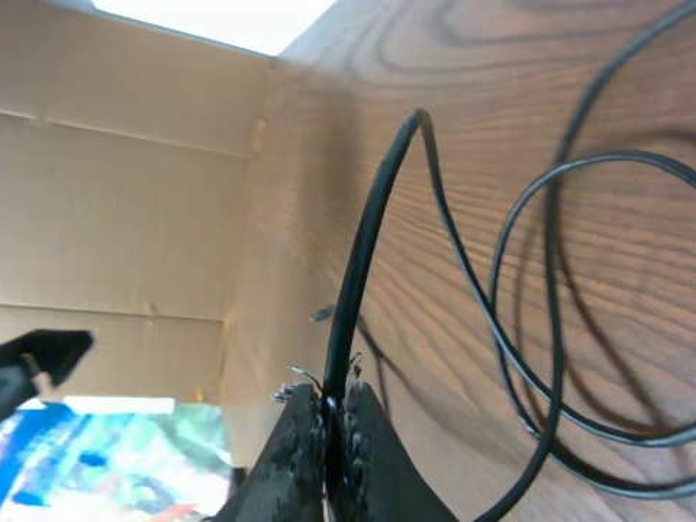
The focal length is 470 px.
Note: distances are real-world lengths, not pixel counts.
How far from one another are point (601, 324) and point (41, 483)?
126.1cm

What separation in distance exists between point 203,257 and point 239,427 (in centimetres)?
38.6

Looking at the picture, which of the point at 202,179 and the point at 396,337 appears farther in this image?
the point at 202,179

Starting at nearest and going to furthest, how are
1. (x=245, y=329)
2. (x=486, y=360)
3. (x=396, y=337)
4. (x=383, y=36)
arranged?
1. (x=486, y=360)
2. (x=396, y=337)
3. (x=383, y=36)
4. (x=245, y=329)

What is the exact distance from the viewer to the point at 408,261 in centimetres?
36.2

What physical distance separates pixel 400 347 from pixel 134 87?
0.843 metres

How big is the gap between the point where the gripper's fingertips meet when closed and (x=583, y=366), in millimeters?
157

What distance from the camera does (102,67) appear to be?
0.895 meters

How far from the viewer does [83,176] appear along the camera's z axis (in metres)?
0.928

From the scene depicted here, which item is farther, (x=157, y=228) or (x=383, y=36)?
(x=157, y=228)

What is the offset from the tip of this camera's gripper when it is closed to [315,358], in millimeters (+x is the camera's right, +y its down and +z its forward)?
(-33, 75, 432)

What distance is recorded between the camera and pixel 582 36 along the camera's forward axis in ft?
0.756

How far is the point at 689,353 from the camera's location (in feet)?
0.557

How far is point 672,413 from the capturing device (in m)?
0.173

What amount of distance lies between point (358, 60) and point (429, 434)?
0.391m

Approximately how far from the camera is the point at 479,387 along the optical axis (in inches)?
10.62

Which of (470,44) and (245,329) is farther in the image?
(245,329)

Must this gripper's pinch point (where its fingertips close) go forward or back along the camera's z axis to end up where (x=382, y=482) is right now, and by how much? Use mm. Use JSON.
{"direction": "back", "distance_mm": 33}

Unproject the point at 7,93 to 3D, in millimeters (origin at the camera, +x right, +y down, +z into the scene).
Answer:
(-646, -318, 856)

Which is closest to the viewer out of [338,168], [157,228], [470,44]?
[470,44]

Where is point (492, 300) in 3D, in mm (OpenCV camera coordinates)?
(80, 22, 266)

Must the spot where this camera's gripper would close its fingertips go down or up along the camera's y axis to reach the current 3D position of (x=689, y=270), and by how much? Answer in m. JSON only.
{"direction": "up", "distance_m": 0.031}

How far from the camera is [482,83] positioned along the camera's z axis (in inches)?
11.81

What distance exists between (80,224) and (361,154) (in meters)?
0.740

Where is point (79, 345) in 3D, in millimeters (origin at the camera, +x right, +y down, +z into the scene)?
(-286, 90, 485)

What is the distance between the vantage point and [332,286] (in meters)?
0.500

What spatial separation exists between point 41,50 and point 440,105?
873mm
